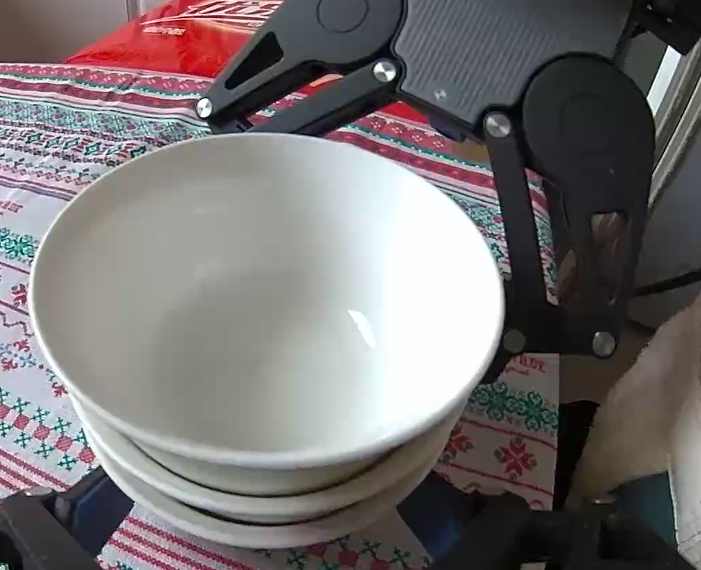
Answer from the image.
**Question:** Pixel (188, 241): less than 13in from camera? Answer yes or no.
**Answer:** yes

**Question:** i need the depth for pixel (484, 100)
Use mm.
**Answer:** 144mm

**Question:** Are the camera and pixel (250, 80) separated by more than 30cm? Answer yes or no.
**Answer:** no

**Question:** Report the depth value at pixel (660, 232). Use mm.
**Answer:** 615mm

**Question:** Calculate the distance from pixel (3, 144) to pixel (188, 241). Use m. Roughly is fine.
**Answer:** 0.25m

